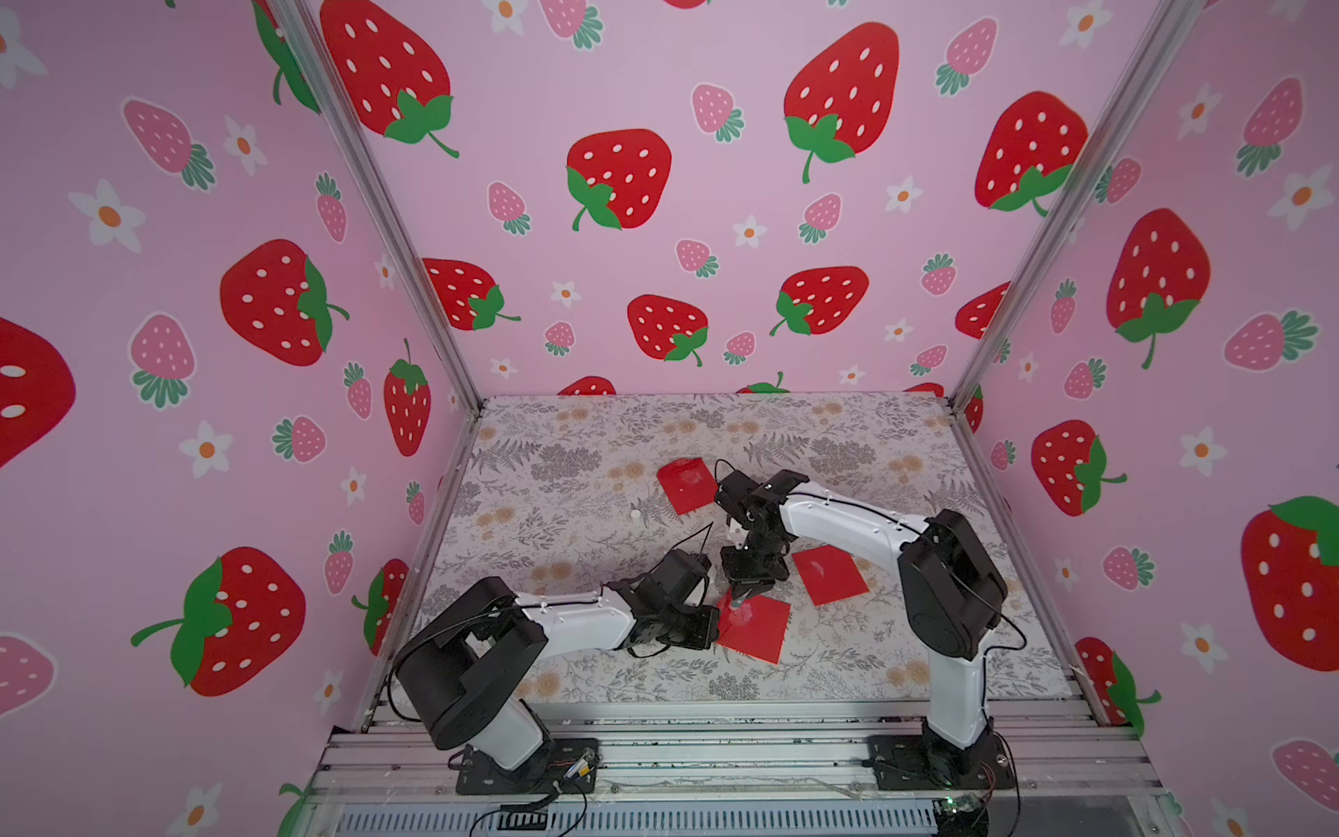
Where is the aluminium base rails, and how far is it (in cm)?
(792, 764), 77.0 cm
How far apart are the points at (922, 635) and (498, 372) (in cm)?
103.6
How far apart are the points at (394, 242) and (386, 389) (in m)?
0.266
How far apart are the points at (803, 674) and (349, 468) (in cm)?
81.6
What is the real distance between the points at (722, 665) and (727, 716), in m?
0.077
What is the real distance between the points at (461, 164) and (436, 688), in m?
0.813
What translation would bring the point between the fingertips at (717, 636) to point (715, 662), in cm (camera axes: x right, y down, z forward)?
-0.5, 3.6, -2.2
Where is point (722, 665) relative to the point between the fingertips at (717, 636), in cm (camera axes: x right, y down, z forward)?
0.8, 4.0, -2.2
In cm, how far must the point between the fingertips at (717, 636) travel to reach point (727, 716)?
12.3
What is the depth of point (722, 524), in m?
1.028
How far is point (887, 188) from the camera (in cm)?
90.2
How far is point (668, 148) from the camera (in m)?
0.851
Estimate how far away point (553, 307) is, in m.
1.077
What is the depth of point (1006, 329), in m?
1.080
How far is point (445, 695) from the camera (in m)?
0.443
